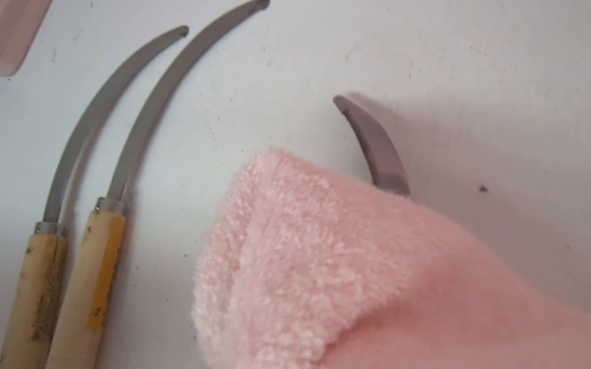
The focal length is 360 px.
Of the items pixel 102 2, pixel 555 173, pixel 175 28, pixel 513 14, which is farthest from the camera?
pixel 102 2

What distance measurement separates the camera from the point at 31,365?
0.217m

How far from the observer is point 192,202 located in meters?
0.226

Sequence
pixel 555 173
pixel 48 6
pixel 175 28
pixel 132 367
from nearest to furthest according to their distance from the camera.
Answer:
pixel 555 173 → pixel 132 367 → pixel 175 28 → pixel 48 6

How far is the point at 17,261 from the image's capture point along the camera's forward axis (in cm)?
27.9

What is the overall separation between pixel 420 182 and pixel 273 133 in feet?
0.297

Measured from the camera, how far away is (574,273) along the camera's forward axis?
0.134 meters

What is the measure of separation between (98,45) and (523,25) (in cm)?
31.5

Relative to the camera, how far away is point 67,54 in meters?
0.338

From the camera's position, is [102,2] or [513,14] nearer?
[513,14]

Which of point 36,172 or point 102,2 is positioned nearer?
point 36,172

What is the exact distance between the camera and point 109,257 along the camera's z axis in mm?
223

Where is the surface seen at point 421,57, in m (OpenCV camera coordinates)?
(0.067, -0.062, 0.192)

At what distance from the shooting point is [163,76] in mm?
266

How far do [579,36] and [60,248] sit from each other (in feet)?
1.042

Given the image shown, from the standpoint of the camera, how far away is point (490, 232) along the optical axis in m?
0.151

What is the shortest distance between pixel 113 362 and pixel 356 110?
0.198m

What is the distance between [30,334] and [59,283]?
0.032 m

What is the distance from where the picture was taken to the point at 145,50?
28.8 cm

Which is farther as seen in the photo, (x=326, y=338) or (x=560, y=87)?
(x=560, y=87)

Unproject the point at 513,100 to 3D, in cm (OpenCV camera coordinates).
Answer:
(10.2, -3.6, 16.5)

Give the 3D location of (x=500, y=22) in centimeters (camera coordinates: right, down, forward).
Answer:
(10.3, -7.5, 18.0)

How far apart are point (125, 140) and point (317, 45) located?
143 mm
